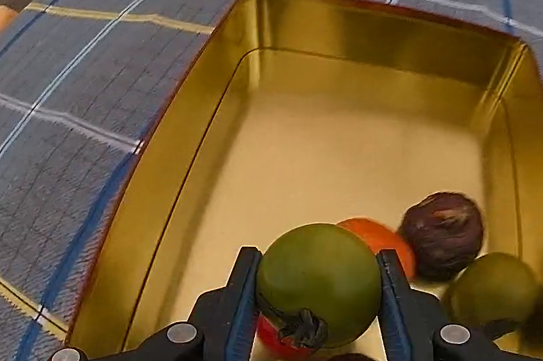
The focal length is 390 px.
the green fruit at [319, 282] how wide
0.032 m.

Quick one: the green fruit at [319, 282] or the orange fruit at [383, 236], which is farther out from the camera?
The orange fruit.

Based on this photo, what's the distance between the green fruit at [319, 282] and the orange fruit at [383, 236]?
0.061 m.

